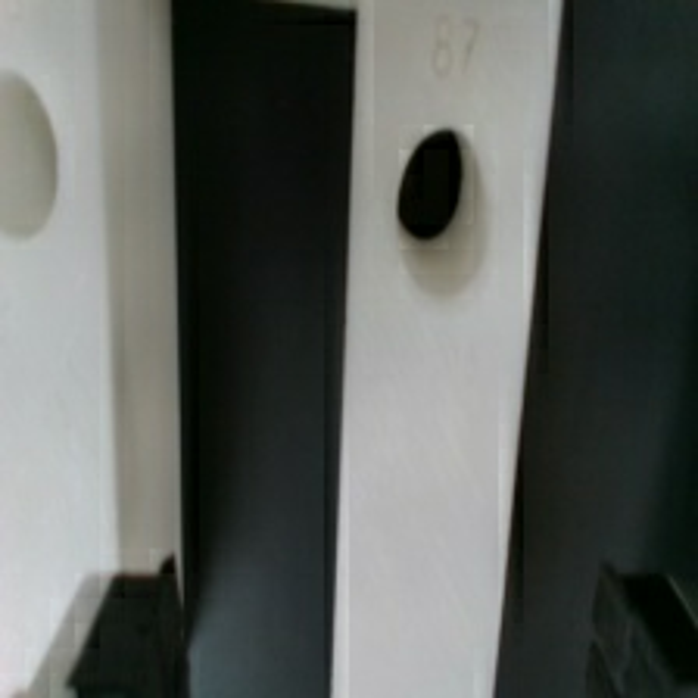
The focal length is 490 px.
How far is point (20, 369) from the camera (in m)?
0.09
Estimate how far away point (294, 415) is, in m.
0.12
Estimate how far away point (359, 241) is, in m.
0.08
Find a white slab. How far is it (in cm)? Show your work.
Pixel: (437, 331)
Opposite edges: (348, 344), (526, 352)
Apparent span = sqrt((526 - 348)^2 + (352 - 344)^2) = 178 px
Physical span ≈ 3.0 cm
Depth = focal length * physical span / apparent span = 490 * 3.0 / 178 = 8.3 cm
